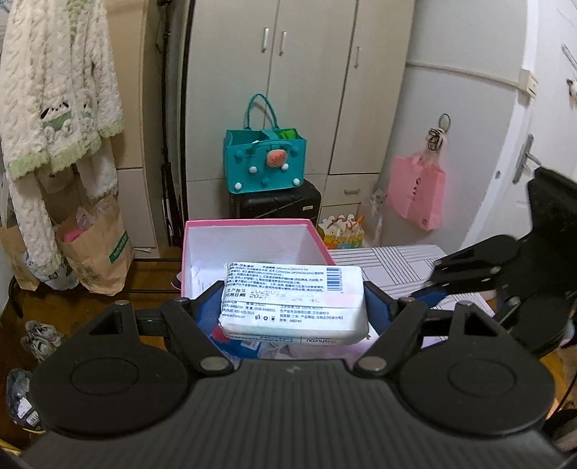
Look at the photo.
Query: What is the distance between the camera and the white tissue pack at [294, 301]? Round it.
Result: About 13 cm
Query: how far away is the striped bench at [393, 258] from the camera in this shot
Round it.
Result: About 56 cm
Query: What is the depth value of the point at [406, 33]? Round it.
Result: About 98 cm
Query: Tell me which of the pink box at [252, 226] and the point at [392, 112] is more distant from the lens.
Result: The point at [392, 112]
Query: Which is at less depth: the point at [509, 315] or the point at [170, 232]?
Result: The point at [509, 315]
Query: Q: distance between the striped bench at [393, 258] and the white tissue pack at [294, 301]? Round it.
Result: About 49 cm
